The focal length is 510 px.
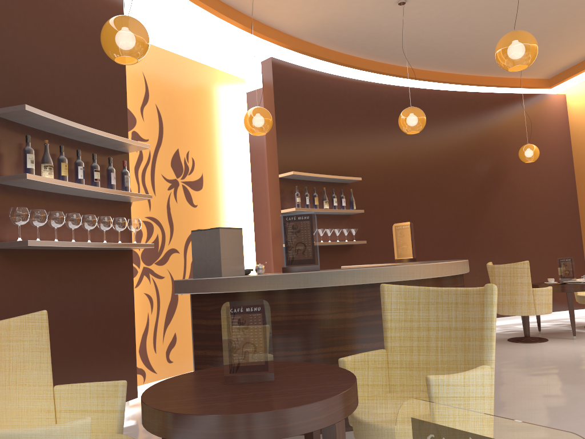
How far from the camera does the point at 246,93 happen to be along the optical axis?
7718 mm

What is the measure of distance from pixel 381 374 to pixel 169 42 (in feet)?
16.0

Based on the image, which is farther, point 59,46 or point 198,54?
point 198,54

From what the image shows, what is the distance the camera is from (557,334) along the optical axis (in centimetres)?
674

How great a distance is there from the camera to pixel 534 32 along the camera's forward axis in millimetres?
6702

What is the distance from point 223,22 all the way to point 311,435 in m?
4.65

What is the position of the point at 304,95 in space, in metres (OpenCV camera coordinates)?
(0.16, -1.66, 6.80)

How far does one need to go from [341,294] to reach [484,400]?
1.30 m

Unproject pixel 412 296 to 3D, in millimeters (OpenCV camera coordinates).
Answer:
(639, 410, 2704)

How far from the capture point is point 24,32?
3615mm

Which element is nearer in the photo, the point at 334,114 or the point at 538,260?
the point at 334,114

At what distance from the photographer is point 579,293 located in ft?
24.2

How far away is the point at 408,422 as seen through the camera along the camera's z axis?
0.51 meters

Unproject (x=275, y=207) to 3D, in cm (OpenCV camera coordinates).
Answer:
(-22, -15, 635)

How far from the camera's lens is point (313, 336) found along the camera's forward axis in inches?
127

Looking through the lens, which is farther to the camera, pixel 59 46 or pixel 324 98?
pixel 324 98

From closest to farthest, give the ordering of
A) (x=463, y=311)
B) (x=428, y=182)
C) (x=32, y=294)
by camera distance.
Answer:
1. (x=463, y=311)
2. (x=32, y=294)
3. (x=428, y=182)

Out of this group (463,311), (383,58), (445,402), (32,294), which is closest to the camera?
(445,402)

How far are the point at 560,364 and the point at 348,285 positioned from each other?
3.06 metres

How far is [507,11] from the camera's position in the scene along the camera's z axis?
239 inches

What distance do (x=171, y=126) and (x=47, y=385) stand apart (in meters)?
4.18

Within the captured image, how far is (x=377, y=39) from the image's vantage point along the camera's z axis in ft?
21.7

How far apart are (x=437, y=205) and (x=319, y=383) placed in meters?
6.34
